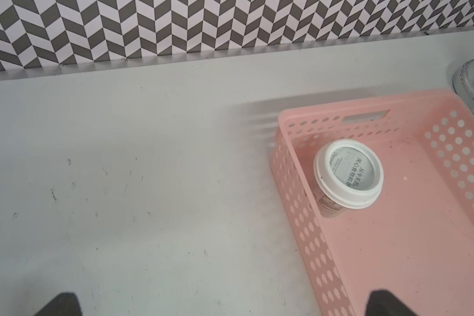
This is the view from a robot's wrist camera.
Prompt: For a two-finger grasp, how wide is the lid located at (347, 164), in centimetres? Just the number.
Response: 7.1

